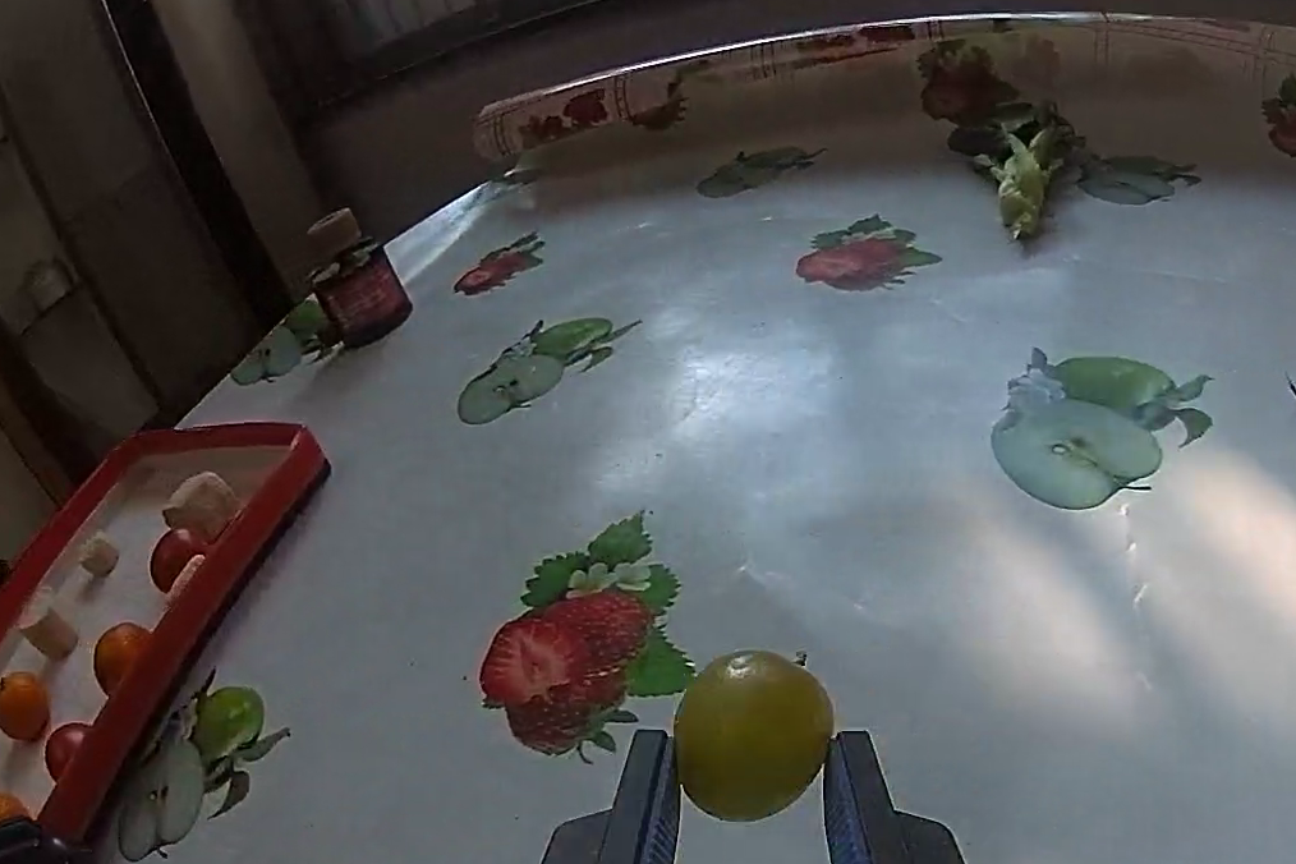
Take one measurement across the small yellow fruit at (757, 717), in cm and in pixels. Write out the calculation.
True size ≈ 2.7 cm
Opposite edges: (714, 816), (784, 658)
Size in pixels = √((784 - 714)² + (816 - 658)²) = 173 px
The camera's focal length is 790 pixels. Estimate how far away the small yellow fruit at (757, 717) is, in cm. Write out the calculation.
Distance = focal length × true size / size in pixels = 790 × 2.7 / 173 = 12.3 cm
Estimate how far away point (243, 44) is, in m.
1.404
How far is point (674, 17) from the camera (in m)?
1.249
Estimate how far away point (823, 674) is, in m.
0.219
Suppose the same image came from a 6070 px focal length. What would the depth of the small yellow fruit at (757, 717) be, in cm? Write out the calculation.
Distance = focal length × true size / size in pixels = 6070 × 2.7 / 173 = 94.7 cm
